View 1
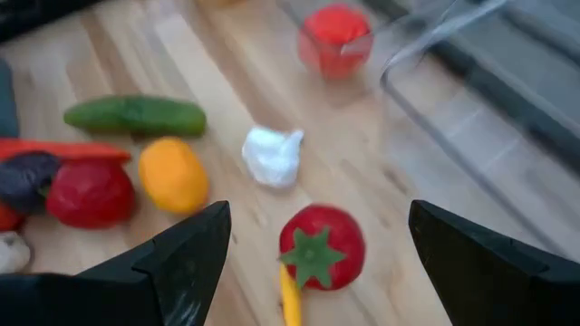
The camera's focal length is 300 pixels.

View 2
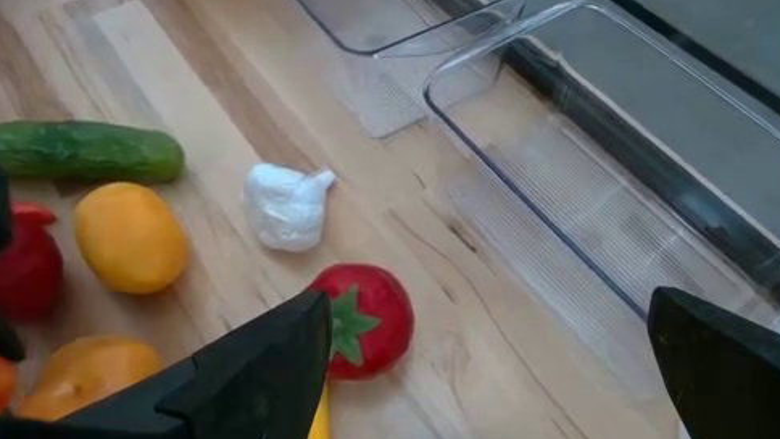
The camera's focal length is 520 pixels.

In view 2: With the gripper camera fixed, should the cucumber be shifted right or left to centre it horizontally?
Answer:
Right
